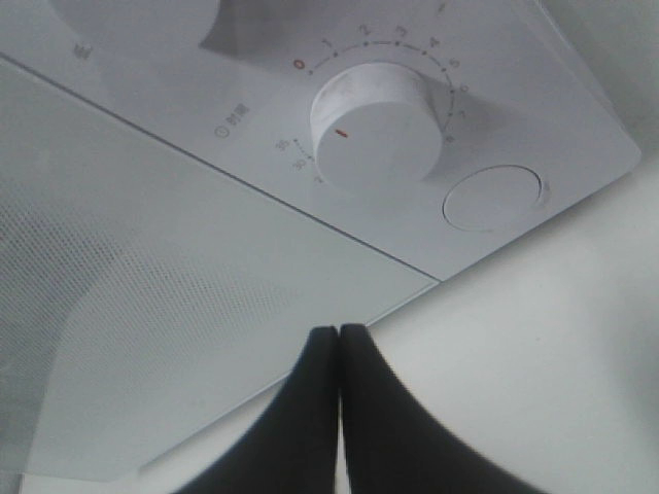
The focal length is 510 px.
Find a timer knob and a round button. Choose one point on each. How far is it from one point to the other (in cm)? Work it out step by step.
Timer knob: at (376, 124), depth ≈ 13.6 cm
Round button: at (493, 199), depth ≈ 18.8 cm
Difference in the image plane ≈ 5.0 cm
Depth difference = 18.8 − 13.6 = 5.2 cm
Total distance = √(difference in the image plane² + depth difference²) = √(5.0² + 5.2²) = 7.2 cm
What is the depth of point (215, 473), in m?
0.07
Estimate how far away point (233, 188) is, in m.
0.17
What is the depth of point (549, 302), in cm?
20.7
